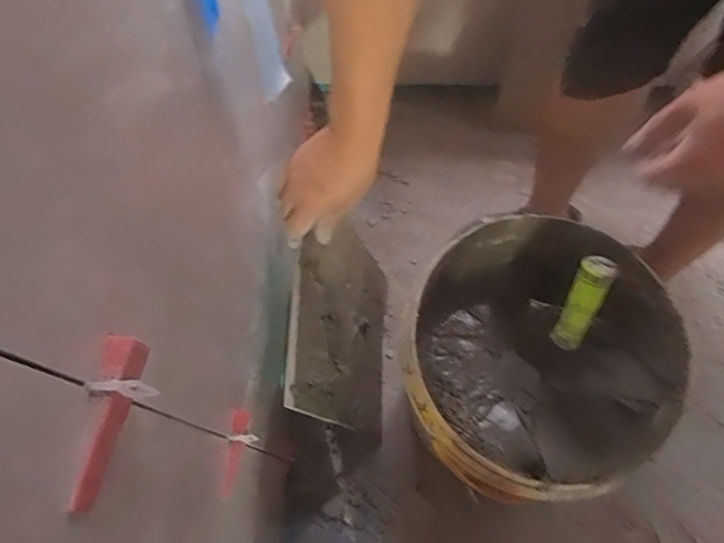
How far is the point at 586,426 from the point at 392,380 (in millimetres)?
316

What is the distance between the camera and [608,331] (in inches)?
24.81

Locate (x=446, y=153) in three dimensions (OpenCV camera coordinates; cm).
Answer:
(17.5, -24.4, 104.4)

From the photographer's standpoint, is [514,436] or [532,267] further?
[532,267]

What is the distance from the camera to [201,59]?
371mm

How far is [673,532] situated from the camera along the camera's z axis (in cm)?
78.8

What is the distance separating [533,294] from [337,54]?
42.6 cm

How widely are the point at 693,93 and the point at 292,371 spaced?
0.43 meters

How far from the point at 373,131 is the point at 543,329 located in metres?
0.38

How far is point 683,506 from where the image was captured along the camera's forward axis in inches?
31.99

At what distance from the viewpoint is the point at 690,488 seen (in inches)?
32.55

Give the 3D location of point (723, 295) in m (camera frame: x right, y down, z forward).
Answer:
(0.678, 0.045, 0.923)

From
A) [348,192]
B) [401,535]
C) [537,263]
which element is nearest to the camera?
[348,192]

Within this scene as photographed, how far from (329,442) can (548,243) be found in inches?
18.56

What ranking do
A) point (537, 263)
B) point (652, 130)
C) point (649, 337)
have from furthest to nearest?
1. point (537, 263)
2. point (649, 337)
3. point (652, 130)

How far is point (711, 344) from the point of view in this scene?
0.90m

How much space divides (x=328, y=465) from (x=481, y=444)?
0.30 m

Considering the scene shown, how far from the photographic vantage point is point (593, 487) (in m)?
0.51

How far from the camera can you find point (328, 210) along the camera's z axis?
0.52m

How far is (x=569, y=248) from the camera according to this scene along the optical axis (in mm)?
687

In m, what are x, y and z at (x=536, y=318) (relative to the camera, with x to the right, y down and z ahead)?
(0.240, 0.064, 0.687)

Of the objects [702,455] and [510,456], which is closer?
[510,456]

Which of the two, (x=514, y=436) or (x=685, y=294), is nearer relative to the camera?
(x=514, y=436)
